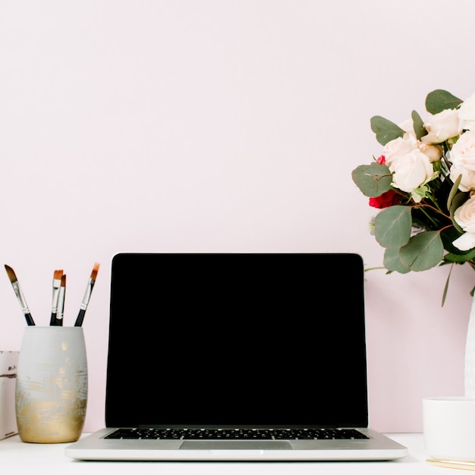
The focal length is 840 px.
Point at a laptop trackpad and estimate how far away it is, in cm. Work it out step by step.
Pixel: (236, 445)
Edge pixels: (180, 445), (291, 445)
Apparent span = 291 − 180 = 111 px
Real span ≈ 11.1 cm
Distance = focal length × real span / apparent span = 840 × 11.1 / 111 = 84.0 cm
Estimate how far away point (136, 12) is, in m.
1.12
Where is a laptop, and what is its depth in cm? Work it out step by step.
Pixel: (235, 362)
Edge pixels: (108, 362), (366, 359)
Apparent span = √((366 − 108)² + (362 − 359)²) = 258 px
Real span ≈ 29.9 cm
Distance = focal length × real span / apparent span = 840 × 29.9 / 258 = 97.3 cm
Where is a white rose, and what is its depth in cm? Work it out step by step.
Pixel: (411, 171)
Edge pixels: (392, 183), (429, 159)
Apparent span = √((429 − 392)² + (183 − 159)²) = 44 px
Real span ≈ 4.7 cm
Distance = focal length × real span / apparent span = 840 × 4.7 / 44 = 89.7 cm
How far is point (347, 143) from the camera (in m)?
1.10
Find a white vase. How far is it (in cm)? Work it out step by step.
Pixel: (51, 385)
Edge pixels: (47, 442), (55, 327)
Apparent span = √((55 − 47)² + (442 − 327)²) = 115 px
Real span ≈ 12.6 cm
Distance = focal length × real span / apparent span = 840 × 12.6 / 115 = 92.0 cm
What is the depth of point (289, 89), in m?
1.11
